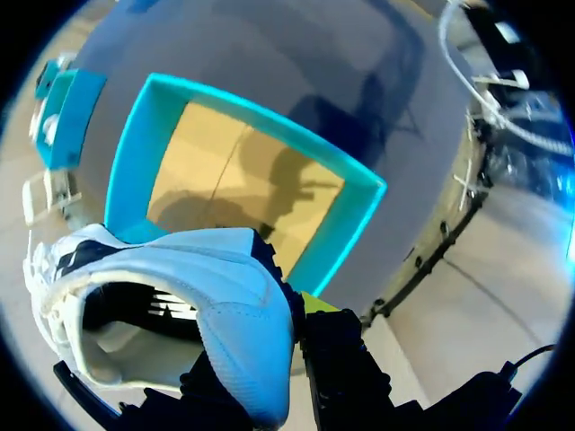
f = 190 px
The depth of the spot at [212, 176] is 337 mm.
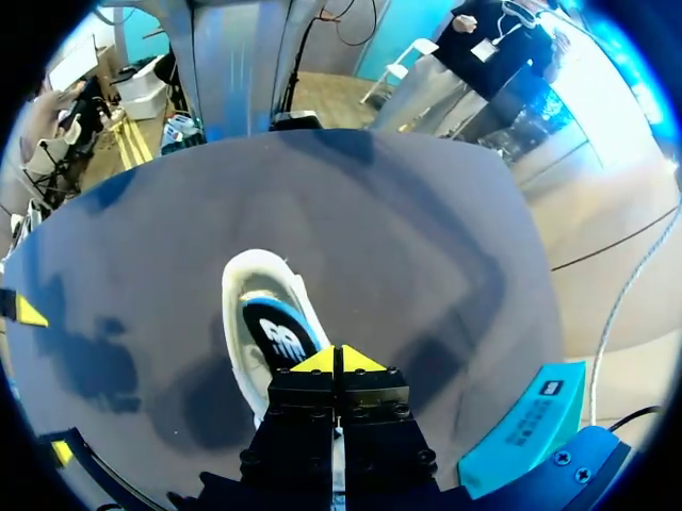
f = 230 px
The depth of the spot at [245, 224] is 265 mm.
